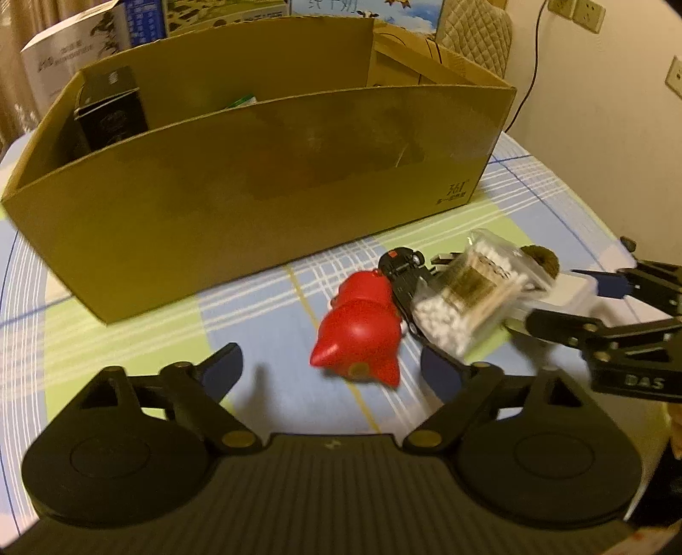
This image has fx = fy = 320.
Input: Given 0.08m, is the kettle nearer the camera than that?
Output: There isn't a kettle in this view.
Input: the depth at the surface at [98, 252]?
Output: Around 0.139m
